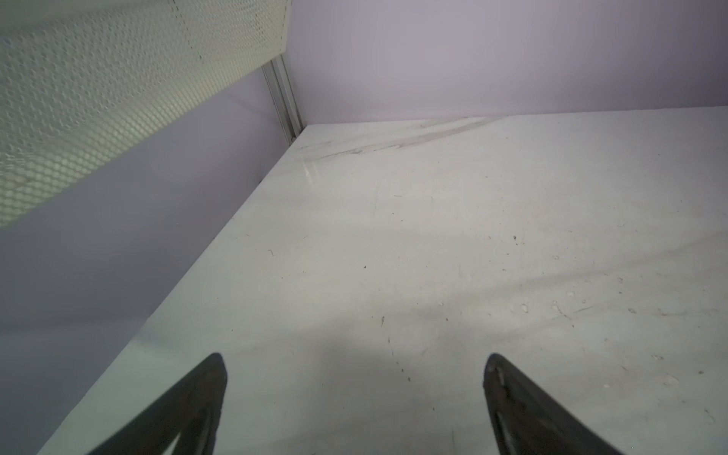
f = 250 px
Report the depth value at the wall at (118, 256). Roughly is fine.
around 10 in
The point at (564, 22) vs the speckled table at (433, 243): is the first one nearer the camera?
no
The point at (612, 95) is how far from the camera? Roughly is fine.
around 13 in
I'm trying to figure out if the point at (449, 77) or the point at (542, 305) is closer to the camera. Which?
the point at (542, 305)
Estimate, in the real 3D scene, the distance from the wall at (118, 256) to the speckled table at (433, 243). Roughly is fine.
around 12 in
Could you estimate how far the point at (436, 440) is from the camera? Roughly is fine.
around 5 in
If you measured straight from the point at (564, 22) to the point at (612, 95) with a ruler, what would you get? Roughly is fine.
around 5 in
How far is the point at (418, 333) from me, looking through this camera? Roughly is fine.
around 7 in
